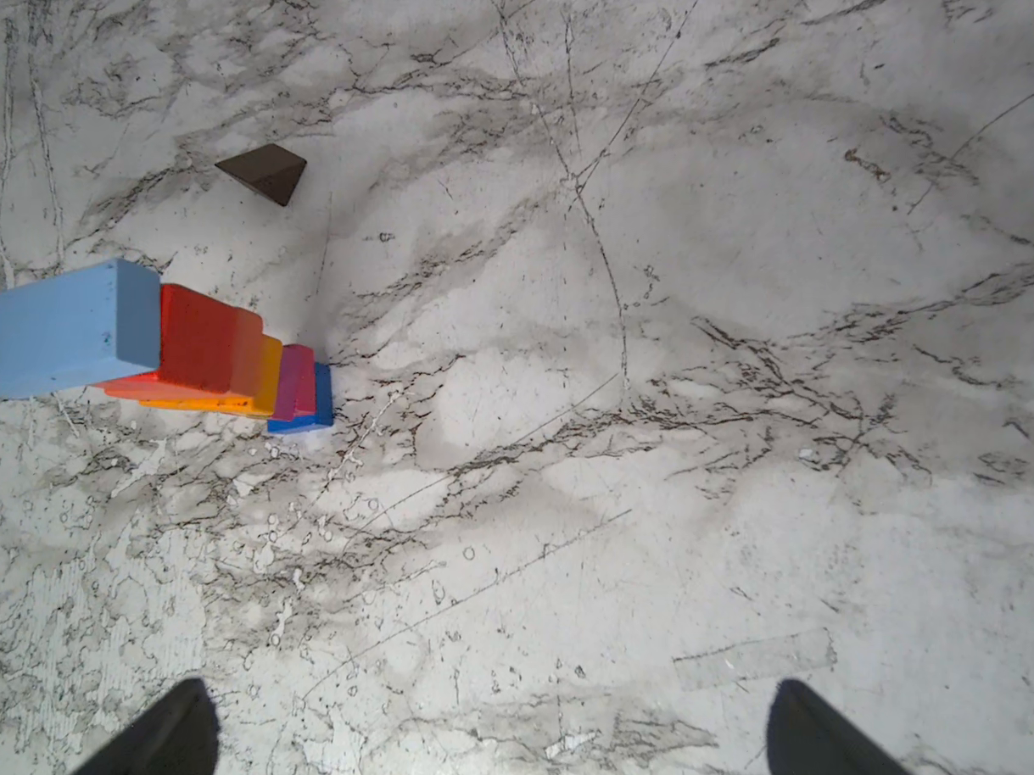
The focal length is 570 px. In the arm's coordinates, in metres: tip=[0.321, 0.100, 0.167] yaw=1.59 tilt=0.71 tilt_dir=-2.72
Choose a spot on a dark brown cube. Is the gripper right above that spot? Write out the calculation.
Dark brown cube: at (265, 175)
Spot straight below the gripper: (604, 585)
Gap right in the image ~ -0.166 m
Gap up in the image ~ 0.190 m
Image right, in the arm's axes = (cos(yaw), sin(yaw)) = (cos(1.59), sin(1.59)) = (-0.019, 1.000)
Image up, in the arm's axes = (-sin(yaw), cos(yaw)) = (-1.000, -0.019)
Move = gap right * image right + gap up * image up = -0.166 * (-0.019, 1.000) + 0.190 * (-1.000, -0.019) = (-0.187, -0.170) m
Target = tip + move = (0.321, 0.100) + (-0.187, -0.170) = (0.134, -0.070) m
Length of the move = sqrt((-0.187)**2 + (-0.170)**2) = 0.253 m
Lined up (within 0.02 m)? 0.253 >= 0.02, so no
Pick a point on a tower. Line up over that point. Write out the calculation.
Tower: at (163, 353)
Spot straight below the gripper: (604, 585)
Gap right in the image ~ -0.119 m
Gap up in the image ~ 0.075 m
Image right, in the arm's axes = (cos(yaw), sin(yaw)) = (cos(1.59), sin(1.59)) = (-0.019, 1.000)
Image up, in the arm's axes = (-sin(yaw), cos(yaw)) = (-1.000, -0.019)
Move = gap right * image right + gap up * image up = -0.119 * (-0.019, 1.000) + 0.075 * (-1.000, -0.019) = (-0.073, -0.120) m
Target = tip + move = (0.321, 0.100) + (-0.073, -0.120) = (0.248, -0.020) m
Length of the move = sqrt((-0.073)**2 + (-0.120)**2) = 0.140 m
Lined up to begin with (within 0.02 m)? 0.140 >= 0.02, so no
